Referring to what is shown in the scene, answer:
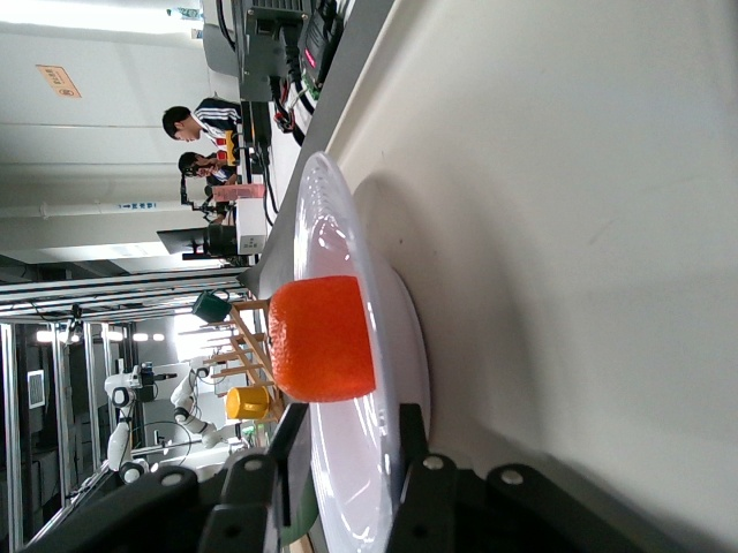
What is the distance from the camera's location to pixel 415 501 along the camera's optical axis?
0.322ft

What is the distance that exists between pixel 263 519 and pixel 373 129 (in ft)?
0.651

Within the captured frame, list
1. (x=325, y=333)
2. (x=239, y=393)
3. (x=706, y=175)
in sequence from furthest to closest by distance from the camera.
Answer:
(x=239, y=393) > (x=325, y=333) > (x=706, y=175)

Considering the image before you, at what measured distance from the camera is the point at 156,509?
0.103 meters

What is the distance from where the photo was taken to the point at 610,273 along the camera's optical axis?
0.099 m

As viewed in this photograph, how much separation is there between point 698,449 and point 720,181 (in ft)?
0.161

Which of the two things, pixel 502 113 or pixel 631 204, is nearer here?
pixel 631 204

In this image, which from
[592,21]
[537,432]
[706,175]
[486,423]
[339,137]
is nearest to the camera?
[706,175]

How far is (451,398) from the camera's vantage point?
0.586 feet

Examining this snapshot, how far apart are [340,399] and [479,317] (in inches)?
3.65

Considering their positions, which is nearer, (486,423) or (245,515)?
(245,515)

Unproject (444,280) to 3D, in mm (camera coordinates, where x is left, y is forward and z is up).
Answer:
(-28, 176, -1)

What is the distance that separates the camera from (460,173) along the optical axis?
158 mm

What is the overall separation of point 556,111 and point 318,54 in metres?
0.280

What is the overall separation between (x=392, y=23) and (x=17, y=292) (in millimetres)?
1440

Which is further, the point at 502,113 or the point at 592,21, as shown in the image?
the point at 502,113

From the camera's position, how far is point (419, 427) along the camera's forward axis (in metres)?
0.141

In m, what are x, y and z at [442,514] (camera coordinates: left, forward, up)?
(-0.014, 0.092, -0.049)

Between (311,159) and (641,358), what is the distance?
0.173 m

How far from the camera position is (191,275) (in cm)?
136.4

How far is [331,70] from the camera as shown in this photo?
0.333 m

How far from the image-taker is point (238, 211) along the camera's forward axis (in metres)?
1.083

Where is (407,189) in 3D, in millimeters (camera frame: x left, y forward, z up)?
(-16, 203, 40)
